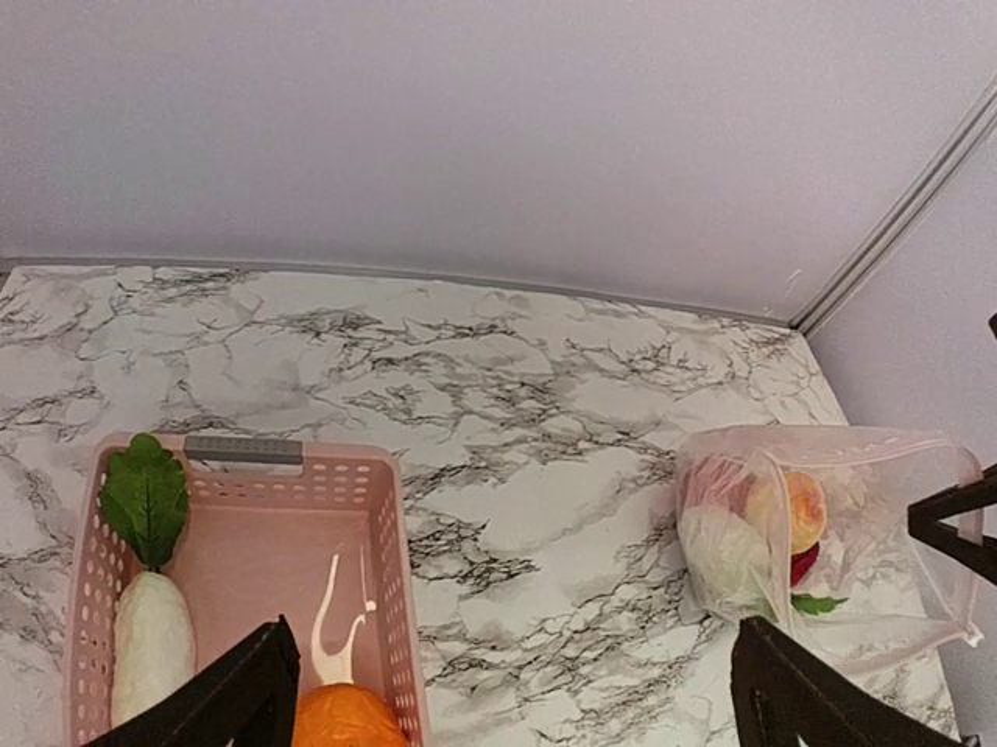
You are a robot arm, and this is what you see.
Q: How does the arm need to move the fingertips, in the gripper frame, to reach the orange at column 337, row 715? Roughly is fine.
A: 10 cm to the left, 19 cm down, 9 cm forward
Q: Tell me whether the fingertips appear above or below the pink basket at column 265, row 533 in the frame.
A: below
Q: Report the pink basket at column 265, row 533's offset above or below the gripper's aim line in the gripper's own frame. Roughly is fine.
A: 16 cm down
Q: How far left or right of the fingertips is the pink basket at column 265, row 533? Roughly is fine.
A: 18 cm to the left
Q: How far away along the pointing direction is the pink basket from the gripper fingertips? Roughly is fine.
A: approx. 21 cm
